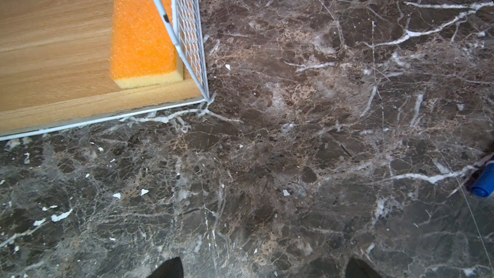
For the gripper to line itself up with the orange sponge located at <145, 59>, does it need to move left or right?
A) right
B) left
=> B
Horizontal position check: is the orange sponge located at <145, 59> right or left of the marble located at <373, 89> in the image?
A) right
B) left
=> B
